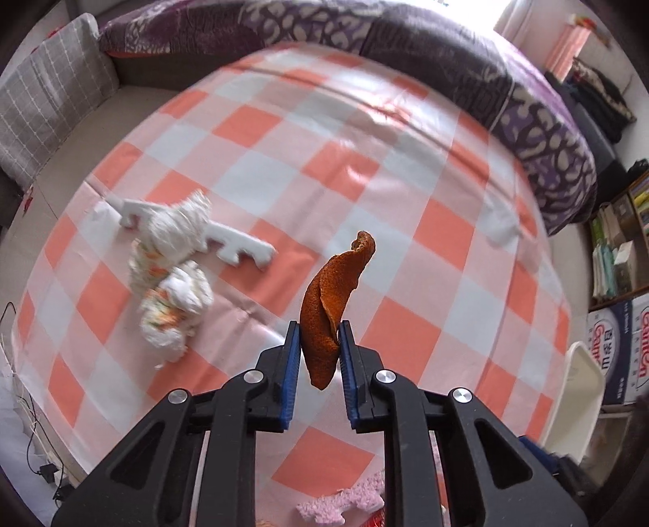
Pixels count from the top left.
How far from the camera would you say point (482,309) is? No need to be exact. Approximately 19 cm.
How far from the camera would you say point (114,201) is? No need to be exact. Approximately 18 cm.
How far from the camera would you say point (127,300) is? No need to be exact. Approximately 16 cm.
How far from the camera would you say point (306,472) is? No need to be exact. Approximately 14 cm.
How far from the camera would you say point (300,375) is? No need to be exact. Approximately 16 cm.
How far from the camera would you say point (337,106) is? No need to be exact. Approximately 24 cm.
